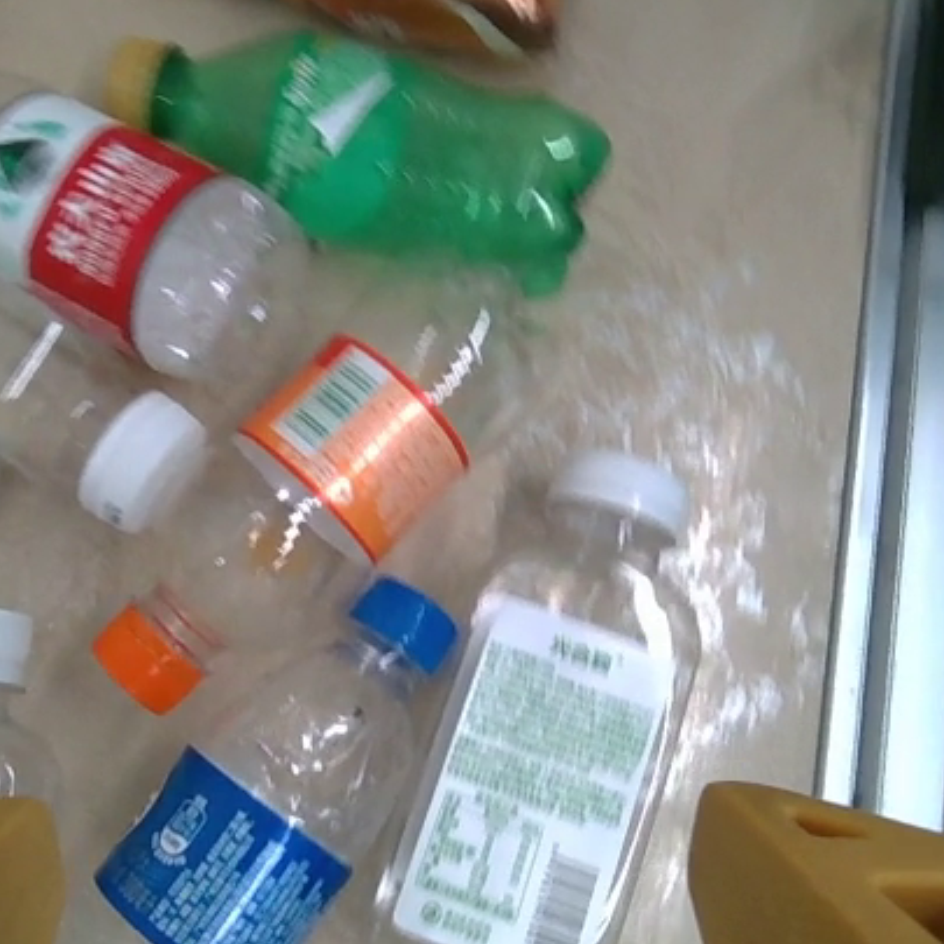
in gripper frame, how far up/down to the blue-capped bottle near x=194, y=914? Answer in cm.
Move the gripper 11.5 centimetres down.

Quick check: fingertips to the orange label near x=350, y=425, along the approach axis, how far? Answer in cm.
15.9 centimetres or so.

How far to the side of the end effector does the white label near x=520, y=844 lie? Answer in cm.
Something like 4.1 centimetres right.

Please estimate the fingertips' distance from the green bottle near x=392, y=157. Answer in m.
Around 0.225 metres, I'd say.

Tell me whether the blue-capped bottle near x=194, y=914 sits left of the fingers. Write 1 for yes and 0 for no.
1

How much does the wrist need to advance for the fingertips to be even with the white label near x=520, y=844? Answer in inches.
4.2 inches or so.

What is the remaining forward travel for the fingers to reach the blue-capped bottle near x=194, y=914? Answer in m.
Roughly 0.082 metres ahead of the tips.

